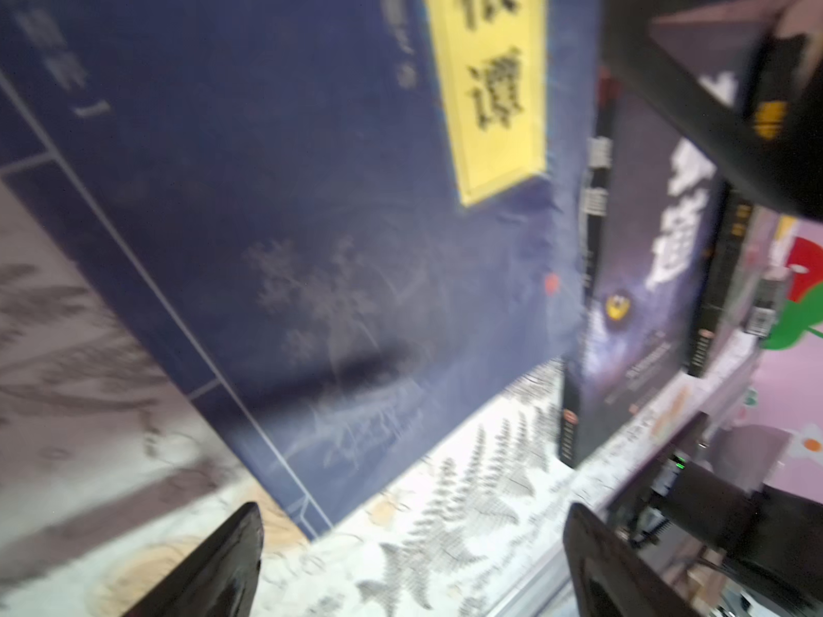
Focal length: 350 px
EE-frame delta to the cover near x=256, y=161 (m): left by 0.034, up by 0.083, forward by 0.016
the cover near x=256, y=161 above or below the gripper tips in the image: above
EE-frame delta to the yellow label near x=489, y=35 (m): right by 0.018, up by 0.108, forward by 0.044
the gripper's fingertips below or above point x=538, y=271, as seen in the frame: below
